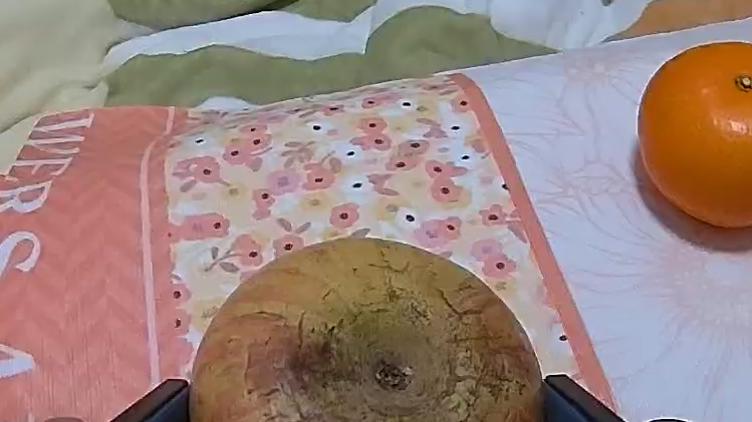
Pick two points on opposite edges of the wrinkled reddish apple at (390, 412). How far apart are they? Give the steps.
Real span ~ 6.3 cm
Edges: (191, 412), (541, 412)
Apparent span = 541 - 191 = 350 px
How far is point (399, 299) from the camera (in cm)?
13.6
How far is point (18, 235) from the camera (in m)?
0.219
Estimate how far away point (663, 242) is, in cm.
21.1
